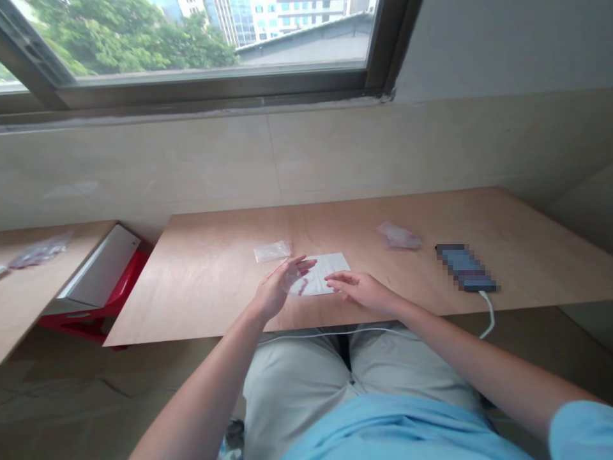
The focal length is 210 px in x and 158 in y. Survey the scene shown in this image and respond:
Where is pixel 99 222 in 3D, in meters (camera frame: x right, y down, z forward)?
(-0.759, -0.037, 0.725)

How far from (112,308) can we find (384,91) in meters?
1.111

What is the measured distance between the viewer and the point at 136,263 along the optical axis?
0.733 meters

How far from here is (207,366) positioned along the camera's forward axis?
28.7 cm

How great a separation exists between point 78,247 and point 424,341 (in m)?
0.952

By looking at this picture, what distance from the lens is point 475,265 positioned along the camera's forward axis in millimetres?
521

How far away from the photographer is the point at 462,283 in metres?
0.488

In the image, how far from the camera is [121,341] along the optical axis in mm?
404

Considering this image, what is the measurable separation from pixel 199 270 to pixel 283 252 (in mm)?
237

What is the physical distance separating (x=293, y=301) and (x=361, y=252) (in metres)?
0.248

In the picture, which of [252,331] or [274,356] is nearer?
[252,331]

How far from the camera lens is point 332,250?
589 mm

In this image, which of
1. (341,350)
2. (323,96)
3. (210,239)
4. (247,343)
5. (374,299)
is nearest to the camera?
(247,343)

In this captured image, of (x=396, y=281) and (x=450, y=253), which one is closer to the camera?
(x=396, y=281)

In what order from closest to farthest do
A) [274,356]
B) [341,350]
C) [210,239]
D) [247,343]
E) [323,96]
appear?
1. [247,343]
2. [274,356]
3. [323,96]
4. [341,350]
5. [210,239]

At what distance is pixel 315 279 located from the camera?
1.683 feet

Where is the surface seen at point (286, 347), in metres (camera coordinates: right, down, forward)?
(-0.043, 0.329, 0.431)

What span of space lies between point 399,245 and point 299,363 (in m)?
0.436

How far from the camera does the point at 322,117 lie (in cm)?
51.9

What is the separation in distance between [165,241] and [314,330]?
1.791 feet

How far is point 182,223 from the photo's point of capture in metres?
0.695

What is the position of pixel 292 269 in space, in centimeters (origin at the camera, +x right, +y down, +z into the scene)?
(-2.8, 10.4, 41.3)

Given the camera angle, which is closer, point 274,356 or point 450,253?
point 274,356
